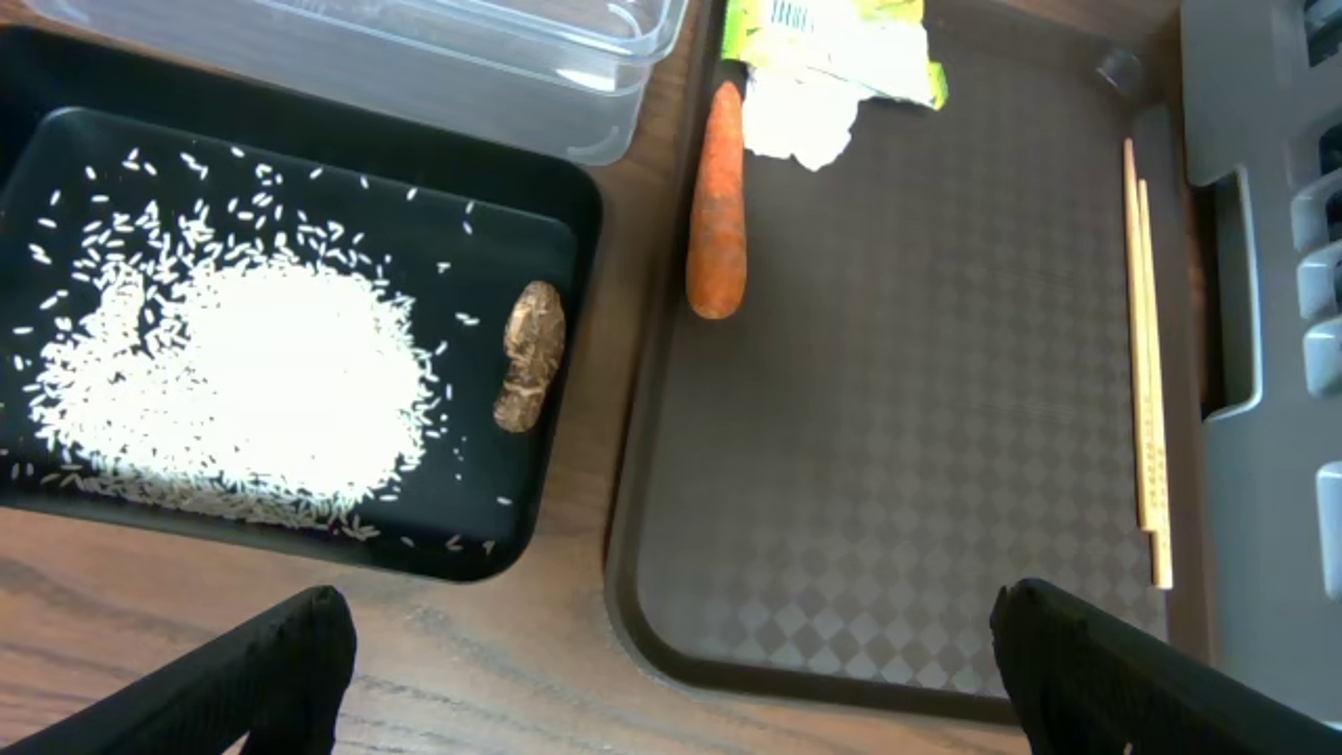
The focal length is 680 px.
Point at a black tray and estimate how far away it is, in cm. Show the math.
Pixel: (95, 101)
Edges: (218, 539), (307, 97)
Size in pixels = √((307 - 218)² + (539 - 97)²) = 451 px
Real size ≈ 20.0 cm
Distance from the camera = focal length × real size / size in pixels = 680 × 20.0 / 451 = 30.2 cm
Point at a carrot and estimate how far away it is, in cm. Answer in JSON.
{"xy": [716, 269], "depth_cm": 31.8}
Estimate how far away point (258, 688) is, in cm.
7.5
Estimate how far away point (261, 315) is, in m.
0.303
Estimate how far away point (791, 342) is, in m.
0.346
